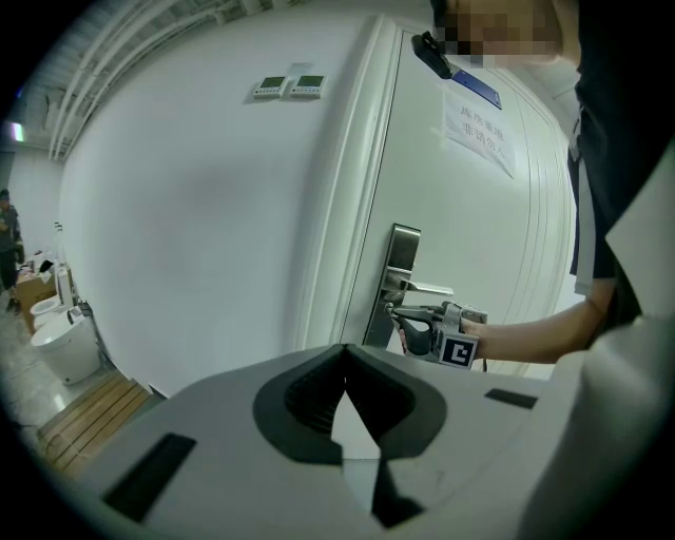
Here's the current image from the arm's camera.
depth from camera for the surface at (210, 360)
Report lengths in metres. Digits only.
0.408

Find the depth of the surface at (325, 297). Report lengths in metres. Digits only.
0.361

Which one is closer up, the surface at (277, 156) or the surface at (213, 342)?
surface at (277, 156)

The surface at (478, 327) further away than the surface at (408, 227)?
no

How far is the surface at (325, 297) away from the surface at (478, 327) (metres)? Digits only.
0.312

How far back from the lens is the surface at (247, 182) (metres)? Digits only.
0.328

